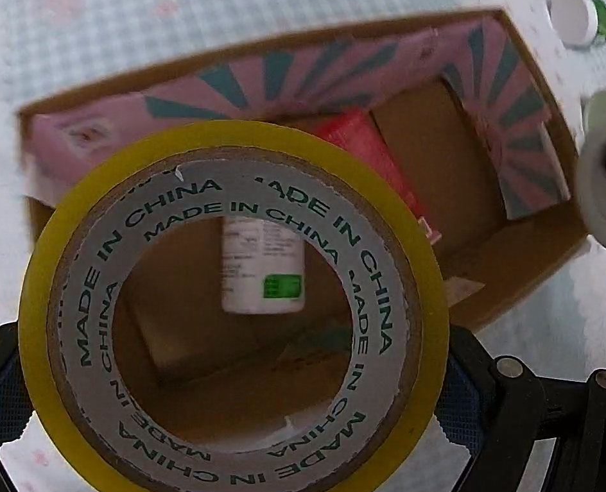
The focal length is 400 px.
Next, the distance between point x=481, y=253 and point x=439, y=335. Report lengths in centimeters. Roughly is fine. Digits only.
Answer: 22
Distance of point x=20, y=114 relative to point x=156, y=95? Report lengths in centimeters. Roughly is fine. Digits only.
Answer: 7
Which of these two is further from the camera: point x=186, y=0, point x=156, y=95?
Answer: point x=186, y=0
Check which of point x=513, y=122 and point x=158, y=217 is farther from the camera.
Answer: point x=513, y=122
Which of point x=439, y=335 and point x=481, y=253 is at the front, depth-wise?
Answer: point x=439, y=335
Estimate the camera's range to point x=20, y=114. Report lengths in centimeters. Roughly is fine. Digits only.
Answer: 15
